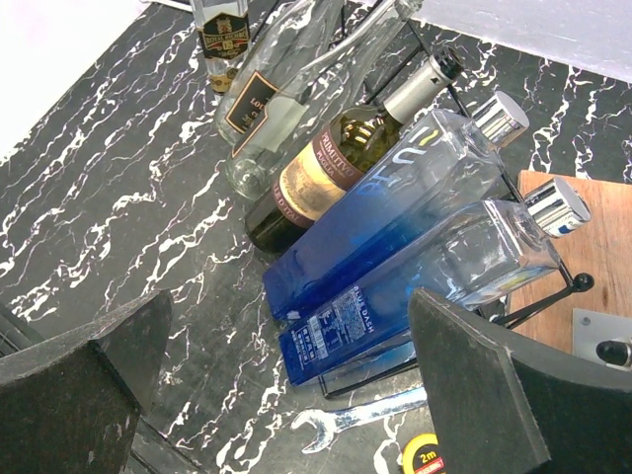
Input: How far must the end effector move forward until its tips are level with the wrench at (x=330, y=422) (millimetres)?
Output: About 65 mm.
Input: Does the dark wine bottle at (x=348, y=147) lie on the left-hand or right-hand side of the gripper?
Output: Right.
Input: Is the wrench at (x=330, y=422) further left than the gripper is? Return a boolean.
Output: False
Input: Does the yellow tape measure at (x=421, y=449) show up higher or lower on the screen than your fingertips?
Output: Lower.
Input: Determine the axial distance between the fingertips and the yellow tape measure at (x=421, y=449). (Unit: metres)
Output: About 0.030 m.
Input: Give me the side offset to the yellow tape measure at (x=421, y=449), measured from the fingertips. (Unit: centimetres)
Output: Right by 12.7 cm.
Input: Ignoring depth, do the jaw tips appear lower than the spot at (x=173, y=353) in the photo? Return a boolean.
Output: False.
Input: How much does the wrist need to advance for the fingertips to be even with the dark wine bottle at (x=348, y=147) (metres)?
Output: About 0.251 m.
